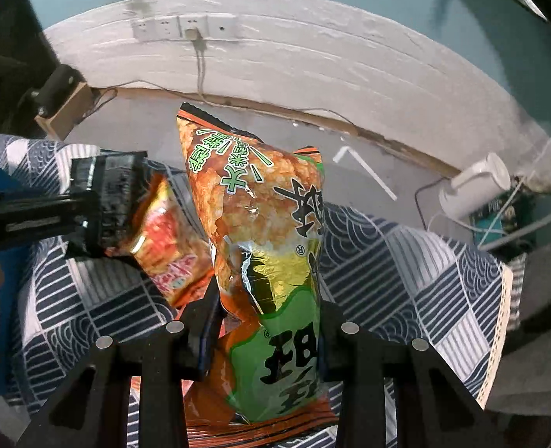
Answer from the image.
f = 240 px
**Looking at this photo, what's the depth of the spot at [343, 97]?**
About 0.59 m.

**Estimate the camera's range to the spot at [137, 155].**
I'd say 0.19 m.

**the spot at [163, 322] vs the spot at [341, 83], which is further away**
The spot at [341, 83] is the more distant one.

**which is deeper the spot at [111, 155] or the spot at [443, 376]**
Probably the spot at [111, 155].

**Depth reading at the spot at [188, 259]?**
About 0.16 m.

